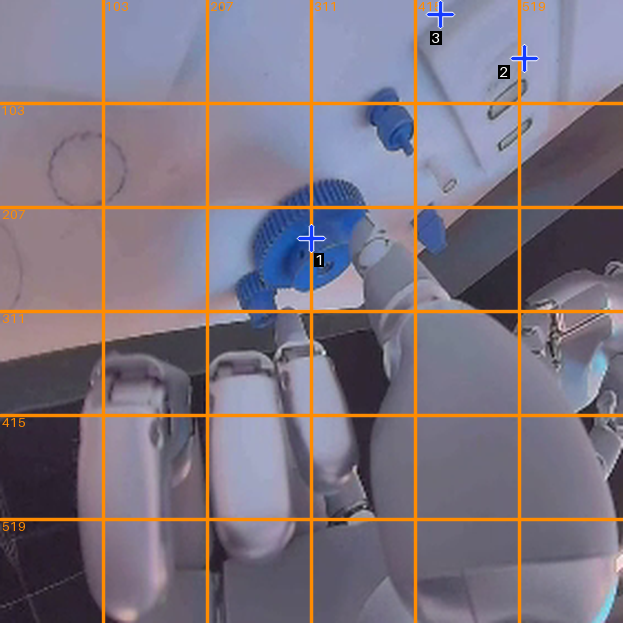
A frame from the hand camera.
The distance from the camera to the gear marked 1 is 13.8cm.
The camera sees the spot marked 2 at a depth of 9.4cm.
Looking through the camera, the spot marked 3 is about 7.9cm away.
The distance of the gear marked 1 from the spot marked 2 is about 12.0cm.
